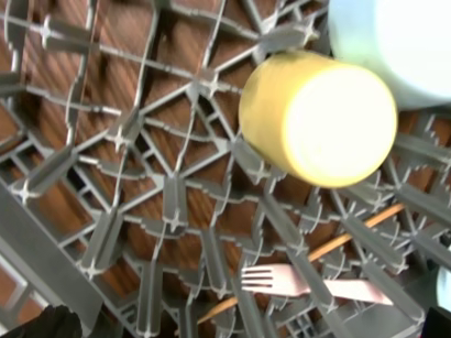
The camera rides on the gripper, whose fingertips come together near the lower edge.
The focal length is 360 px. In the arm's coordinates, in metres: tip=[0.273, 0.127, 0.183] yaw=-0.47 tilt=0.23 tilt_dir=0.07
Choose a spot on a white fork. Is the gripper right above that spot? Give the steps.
White fork: at (279, 280)
Spot straight below the gripper: (202, 164)
Error right in the image: about 0.056 m
Error up in the image: about -0.094 m
Image right, in the arm's axes = (cos(yaw), sin(yaw)) = (cos(-0.47), sin(-0.47)) = (0.892, -0.453)
Image up, in the arm's axes = (-sin(yaw), cos(yaw)) = (0.453, 0.892)
Move = error right * image right + error up * image up = 0.056 * (0.892, -0.453) + (-0.094) * (0.453, 0.892) = (0.007, -0.109) m
Goal = tip + move = (0.273, 0.127) + (0.007, -0.109) = (0.280, 0.018) m
Distance to move = sqrt(0.007^2 + (-0.109)^2) = 0.109 m
Lined up (within 0.02 m)? 0.109 >= 0.02, so no
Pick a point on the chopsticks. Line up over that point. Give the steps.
Chopsticks: at (340, 239)
Spot straight below the gripper: (202, 164)
Error right in the image: about 0.111 m
Error up in the image: about -0.069 m
Image right, in the arm's axes = (cos(yaw), sin(yaw)) = (cos(-0.47), sin(-0.47)) = (0.892, -0.453)
Image up, in the arm's axes = (-sin(yaw), cos(yaw)) = (0.453, 0.892)
Move = error right * image right + error up * image up = 0.111 * (0.892, -0.453) + (-0.069) * (0.453, 0.892) = (0.068, -0.112) m
Goal = tip + move = (0.273, 0.127) + (0.068, -0.112) = (0.341, 0.015) m
Distance to move = sqrt(0.068^2 + (-0.112)^2) = 0.131 m
Lined up before moving (within 0.02 m)? 0.131 >= 0.02, so no
